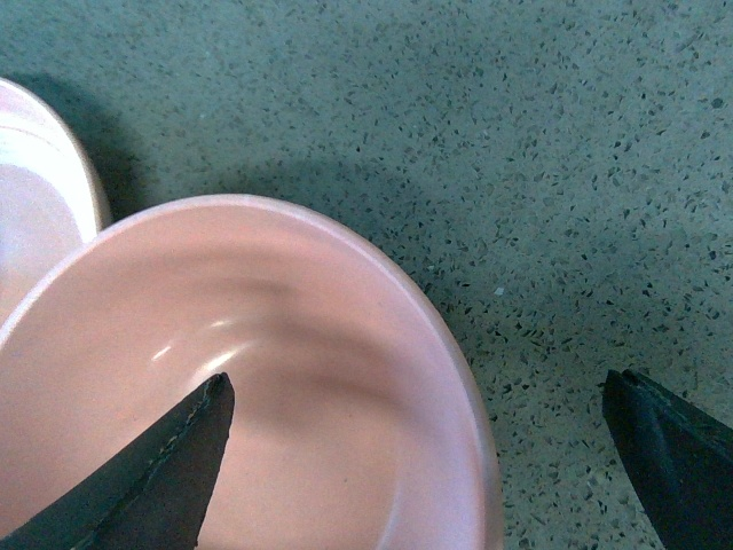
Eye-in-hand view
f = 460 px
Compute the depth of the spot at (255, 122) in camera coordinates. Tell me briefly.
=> The spot at (255, 122) has a depth from the camera of 18.2 centimetres.
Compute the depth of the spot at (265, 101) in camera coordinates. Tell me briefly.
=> The spot at (265, 101) has a depth from the camera of 18.3 centimetres.
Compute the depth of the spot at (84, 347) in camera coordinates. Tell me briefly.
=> The spot at (84, 347) has a depth from the camera of 13.6 centimetres.
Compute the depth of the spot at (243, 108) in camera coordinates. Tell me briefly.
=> The spot at (243, 108) has a depth from the camera of 18.4 centimetres.
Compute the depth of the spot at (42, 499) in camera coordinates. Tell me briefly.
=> The spot at (42, 499) has a depth from the camera of 12.7 centimetres.
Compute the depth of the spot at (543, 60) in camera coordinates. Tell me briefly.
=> The spot at (543, 60) has a depth from the camera of 16.2 centimetres.
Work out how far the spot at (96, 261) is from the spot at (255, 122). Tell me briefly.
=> The distance of the spot at (96, 261) from the spot at (255, 122) is about 8.7 centimetres.
